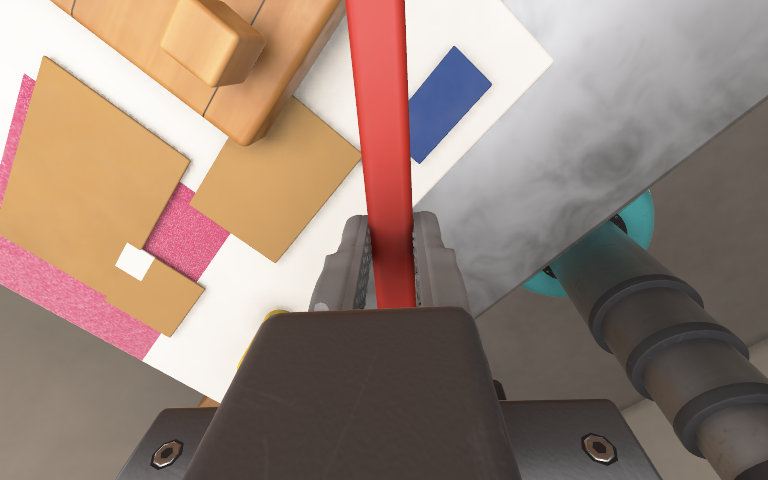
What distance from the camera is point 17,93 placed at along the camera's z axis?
363 millimetres

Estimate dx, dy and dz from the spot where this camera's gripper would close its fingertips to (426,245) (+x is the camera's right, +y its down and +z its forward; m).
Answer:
(0.012, 0.007, -0.037)

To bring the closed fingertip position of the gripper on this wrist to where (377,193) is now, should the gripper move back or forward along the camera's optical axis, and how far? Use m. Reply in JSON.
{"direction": "back", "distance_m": 0.024}

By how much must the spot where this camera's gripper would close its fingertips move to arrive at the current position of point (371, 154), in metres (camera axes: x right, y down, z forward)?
(-0.009, -0.028, -0.031)

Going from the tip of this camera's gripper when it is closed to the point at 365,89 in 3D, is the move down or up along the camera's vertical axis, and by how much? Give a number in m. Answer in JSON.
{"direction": "up", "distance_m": 0.049}

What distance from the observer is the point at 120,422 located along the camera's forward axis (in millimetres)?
1329

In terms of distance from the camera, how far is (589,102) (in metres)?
0.336

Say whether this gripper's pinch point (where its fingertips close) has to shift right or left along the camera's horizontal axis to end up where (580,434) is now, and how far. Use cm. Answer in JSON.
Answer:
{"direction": "right", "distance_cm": 2.7}

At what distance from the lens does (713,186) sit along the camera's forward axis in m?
1.083

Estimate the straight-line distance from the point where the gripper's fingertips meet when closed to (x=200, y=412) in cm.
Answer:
11.8

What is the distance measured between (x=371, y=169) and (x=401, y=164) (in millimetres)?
12

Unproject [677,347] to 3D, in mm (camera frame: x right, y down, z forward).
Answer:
(372, 136, 439)

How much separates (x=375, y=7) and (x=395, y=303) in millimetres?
123

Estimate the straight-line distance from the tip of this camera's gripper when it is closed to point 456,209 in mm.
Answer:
245

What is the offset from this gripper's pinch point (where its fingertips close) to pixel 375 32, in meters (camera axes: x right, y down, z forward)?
(-0.007, -0.065, -0.051)

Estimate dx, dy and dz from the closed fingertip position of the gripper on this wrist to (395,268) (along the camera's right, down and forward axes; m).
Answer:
(0.001, 0.019, -0.006)

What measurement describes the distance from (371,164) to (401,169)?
0.012 metres

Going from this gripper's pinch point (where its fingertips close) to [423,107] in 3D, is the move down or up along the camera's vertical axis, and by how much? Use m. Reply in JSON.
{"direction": "up", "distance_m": 0.122}

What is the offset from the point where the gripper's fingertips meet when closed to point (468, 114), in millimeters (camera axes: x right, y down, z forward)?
(78, -117, 170)

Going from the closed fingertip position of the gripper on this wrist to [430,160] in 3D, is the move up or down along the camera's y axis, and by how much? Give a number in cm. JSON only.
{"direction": "up", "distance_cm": 7.8}
